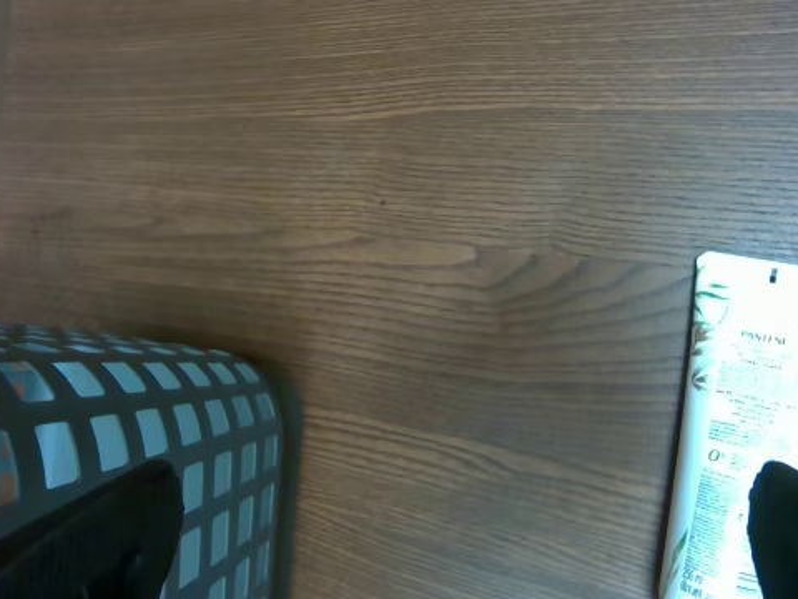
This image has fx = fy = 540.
Input: To get my fingers lined up with the white tube, which way and how far do I move sideways?
Output: Just about 16.3 centimetres to the right.
Input: Along the gripper's pointing direction, how far is the fingertip plane from the white tube?
Output: Approximately 17.6 centimetres.
